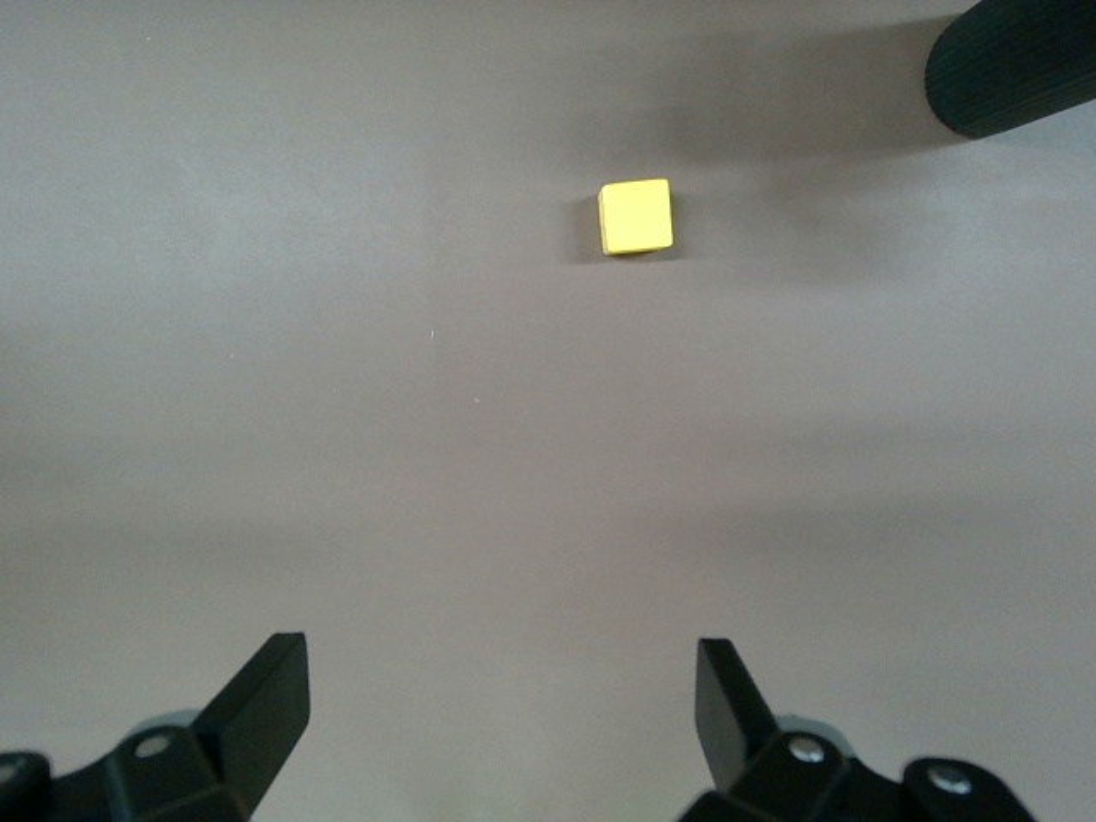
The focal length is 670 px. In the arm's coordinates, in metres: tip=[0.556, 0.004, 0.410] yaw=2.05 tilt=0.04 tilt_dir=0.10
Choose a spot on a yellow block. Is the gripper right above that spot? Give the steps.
Yellow block: pixel (634, 209)
Spot straight below the gripper: (542, 409)
Gap right in the image ≈ 0.072 m
Gap up in the image ≈ 0.158 m
Image right, in the arm's axes = (cos(yaw), sin(yaw)) = (cos(2.05), sin(2.05)) = (-0.461, 0.887)
Image up, in the arm's axes = (-sin(yaw), cos(yaw)) = (-0.887, -0.461)
Move = gap right · image right + gap up · image up = 0.072 · (-0.461, 0.887) + 0.158 · (-0.887, -0.461) = (-0.173, -0.009) m
New position = tip + move = (0.556, 0.004) + (-0.173, -0.009) = (0.383, -0.005) m
Length of the move = √((-0.173)² + (-0.009)²) = 0.173 m
Lined up (within 0.02 m)? 0.173 ≥ 0.02, so no
